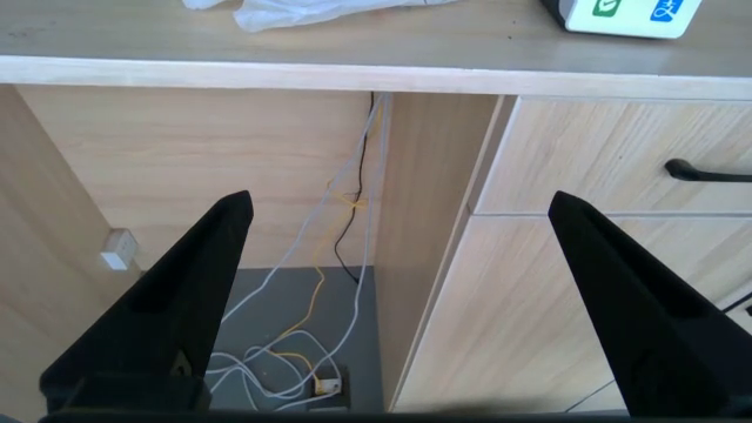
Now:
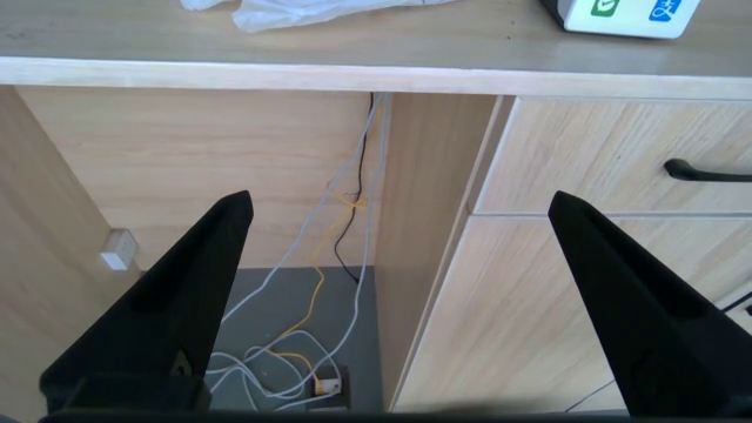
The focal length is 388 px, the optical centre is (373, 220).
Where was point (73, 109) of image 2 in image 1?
[73, 109]
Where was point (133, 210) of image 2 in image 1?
[133, 210]
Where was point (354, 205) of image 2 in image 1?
[354, 204]
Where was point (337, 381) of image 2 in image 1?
[337, 381]
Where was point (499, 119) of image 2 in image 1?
[501, 119]
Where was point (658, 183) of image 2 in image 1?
[659, 184]
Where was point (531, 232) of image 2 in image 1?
[532, 232]
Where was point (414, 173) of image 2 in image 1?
[414, 173]
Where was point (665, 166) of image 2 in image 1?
[666, 166]
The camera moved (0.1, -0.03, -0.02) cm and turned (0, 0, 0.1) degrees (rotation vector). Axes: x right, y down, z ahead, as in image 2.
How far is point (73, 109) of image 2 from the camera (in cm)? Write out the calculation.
Same point in image 1: (73, 109)
Lens distortion: small
Corrected for the turn = (73, 109) rotated by (0, 0, -0.1) degrees = (73, 110)
Disparity in y = 110 - 109 = 1 px, too small to triangulate
Estimated depth ≈ 81.5 cm
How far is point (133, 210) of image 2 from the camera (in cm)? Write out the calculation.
Same point in image 1: (133, 210)
Lens distortion: small
Corrected for the turn = (133, 210) rotated by (0, 0, -0.1) degrees = (133, 210)
Disparity in x = 133 - 133 = 0 px, too small to triangulate
Estimated depth ≈ 104.8 cm
